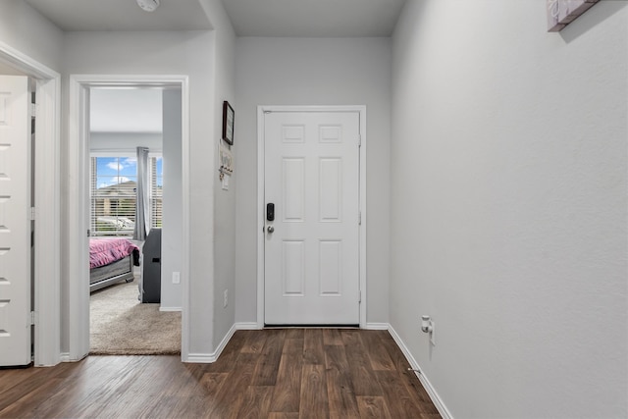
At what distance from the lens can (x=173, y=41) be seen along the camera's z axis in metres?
2.47

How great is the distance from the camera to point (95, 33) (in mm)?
2488

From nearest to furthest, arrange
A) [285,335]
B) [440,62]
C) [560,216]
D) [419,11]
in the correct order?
[560,216]
[440,62]
[419,11]
[285,335]

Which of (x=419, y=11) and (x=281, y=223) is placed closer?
(x=419, y=11)

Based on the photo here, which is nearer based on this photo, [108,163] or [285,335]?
[285,335]

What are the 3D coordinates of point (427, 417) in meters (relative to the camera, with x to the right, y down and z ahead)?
(0.58, 1.06, 1.77)

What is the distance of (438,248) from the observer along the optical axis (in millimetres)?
1927

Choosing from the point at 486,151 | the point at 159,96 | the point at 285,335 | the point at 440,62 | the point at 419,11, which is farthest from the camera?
the point at 159,96

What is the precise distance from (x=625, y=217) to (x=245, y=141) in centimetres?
280

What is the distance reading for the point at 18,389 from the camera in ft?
6.76

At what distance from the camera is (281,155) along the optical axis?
3172 millimetres

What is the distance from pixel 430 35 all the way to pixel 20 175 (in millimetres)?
2773

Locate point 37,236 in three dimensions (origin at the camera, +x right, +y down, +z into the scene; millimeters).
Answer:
(-1878, 187, 2355)

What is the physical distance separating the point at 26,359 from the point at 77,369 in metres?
0.34

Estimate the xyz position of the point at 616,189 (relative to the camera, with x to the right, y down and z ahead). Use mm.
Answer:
(684, -44, 783)

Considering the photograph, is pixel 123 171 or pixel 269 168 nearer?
pixel 269 168

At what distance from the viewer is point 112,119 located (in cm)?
561

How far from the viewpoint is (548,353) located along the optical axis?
1.01m

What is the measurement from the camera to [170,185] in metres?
3.59

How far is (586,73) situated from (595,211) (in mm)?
345

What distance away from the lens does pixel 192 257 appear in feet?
8.06

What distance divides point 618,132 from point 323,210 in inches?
97.8

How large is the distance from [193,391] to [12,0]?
8.31 ft
